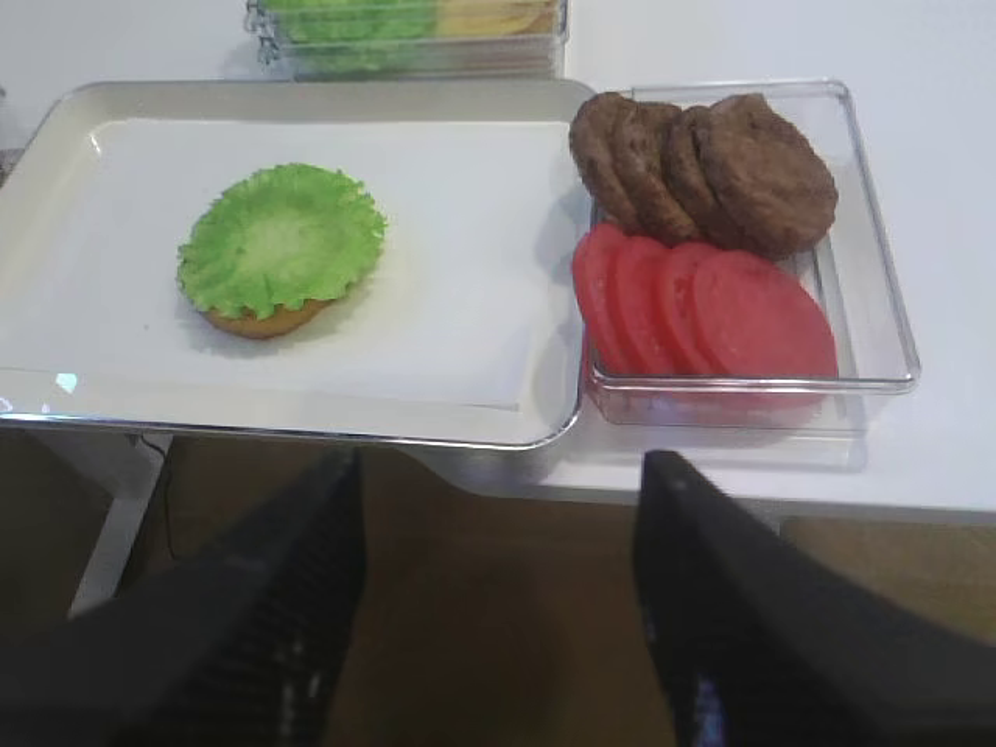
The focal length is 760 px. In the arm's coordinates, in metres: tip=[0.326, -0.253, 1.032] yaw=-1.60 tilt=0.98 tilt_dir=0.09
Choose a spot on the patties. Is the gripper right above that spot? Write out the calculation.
Patties: pixel (707, 162)
Where the gripper would land: (585, 717)
Gap right in the image ≈ 0.075 m
Gap up in the image ≈ 0.232 m
Image right, in the arm's axes = (cos(yaw), sin(yaw)) = (cos(-1.60), sin(-1.60)) = (-0.029, -1.000)
Image up, in the arm's axes = (-sin(yaw), cos(yaw)) = (1.000, -0.029)
Move = gap right * image right + gap up * image up = 0.075 * (-0.029, -1.000) + 0.232 * (1.000, -0.029) = (0.230, -0.082) m
Goal = tip + move = (0.326, -0.253) + (0.230, -0.082) = (0.556, -0.335) m
Distance to move = sqrt(0.230^2 + (-0.082)^2) = 0.244 m
Lined up (within 0.02 m)? 0.244 >= 0.02, so no
